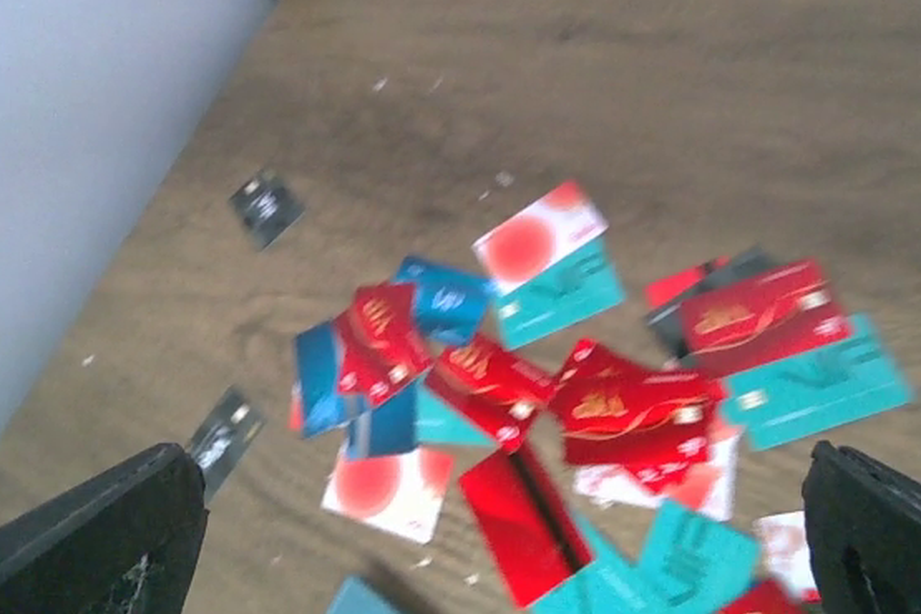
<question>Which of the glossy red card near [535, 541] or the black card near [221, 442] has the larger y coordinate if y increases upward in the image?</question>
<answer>the black card</answer>
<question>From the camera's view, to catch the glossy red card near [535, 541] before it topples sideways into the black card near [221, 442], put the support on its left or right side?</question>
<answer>left</answer>
